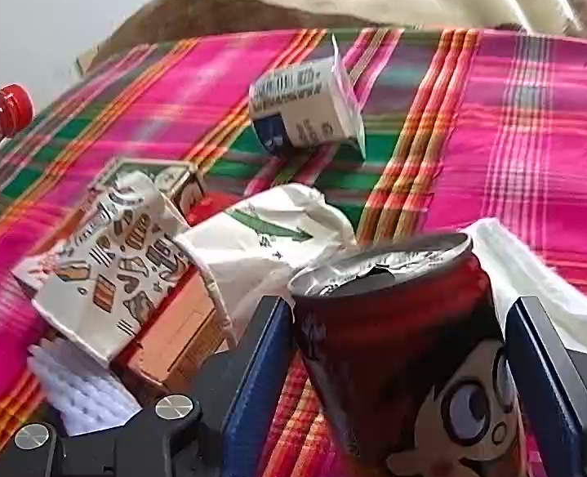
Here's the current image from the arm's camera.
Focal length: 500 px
[request] Is a red cartoon drink can visible?
[reply] Yep.
[request] Point to the plaid cloth, then give the depth in m. If something is missing from the image, reply "unknown".
[reply] (528, 151), 0.26 m
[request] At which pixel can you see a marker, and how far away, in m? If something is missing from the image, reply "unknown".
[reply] unknown
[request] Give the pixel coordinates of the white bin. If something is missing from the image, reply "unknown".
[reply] unknown
